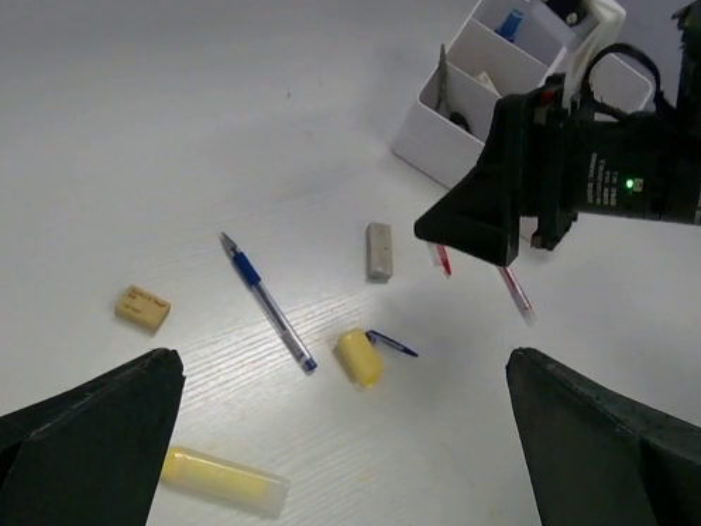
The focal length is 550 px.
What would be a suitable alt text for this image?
A black robot gripper reaches over a white table scattered with stationery, with an organizer box behind it.
Find the depth of the point located at (x=440, y=258). Give it in cm.
52.2
For this image, determine the depth of the tray located at (x=429, y=138). Give it in cm.
54.1
What distance is the spot at pixel (x=145, y=141) from the camera at? Give it in cm.
48.5
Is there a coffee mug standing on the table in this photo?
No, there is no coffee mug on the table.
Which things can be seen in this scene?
Pens, small blocks, a yellow tube, a white organizer, robot grippers
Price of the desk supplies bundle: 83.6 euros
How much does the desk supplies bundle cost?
83.6 euros
